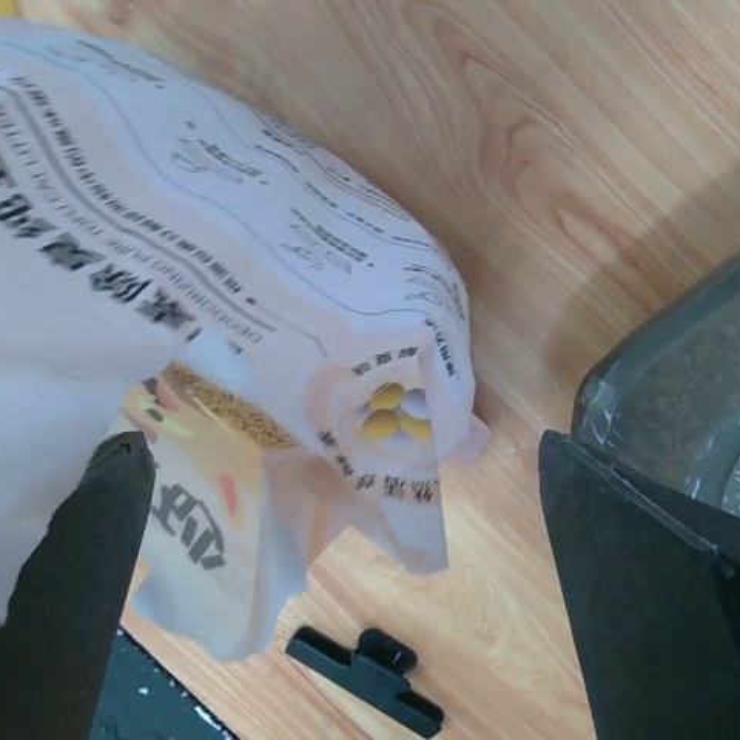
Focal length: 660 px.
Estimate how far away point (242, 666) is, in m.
0.409
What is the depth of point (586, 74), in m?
0.304
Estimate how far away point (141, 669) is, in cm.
42.1
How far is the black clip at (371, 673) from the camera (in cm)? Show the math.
Actual span ≈ 4.1 cm
Edge pixels: (358, 696), (393, 638)
Span in the image = √((393 − 358)² + (696 − 638)²) = 68 px
Distance from the camera = focal length × actual span ÷ span in the image = 660 × 4.1 ÷ 68 = 39.8 cm
